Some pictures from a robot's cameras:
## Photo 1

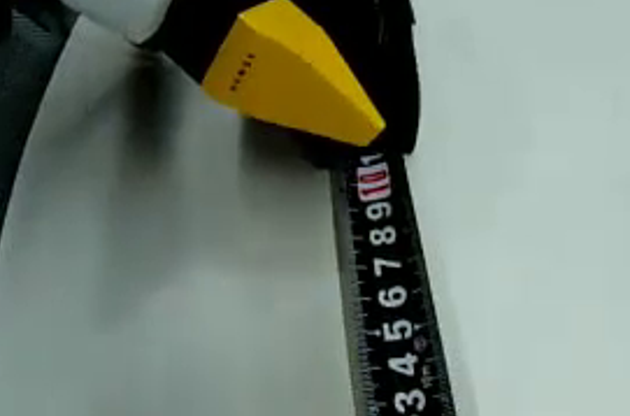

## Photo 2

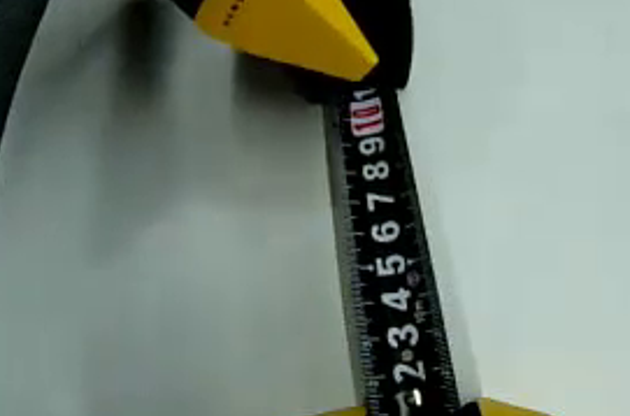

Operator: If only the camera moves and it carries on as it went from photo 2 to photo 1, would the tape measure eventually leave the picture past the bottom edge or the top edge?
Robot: the bottom edge
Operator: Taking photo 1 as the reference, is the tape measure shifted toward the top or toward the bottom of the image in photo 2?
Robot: toward the top
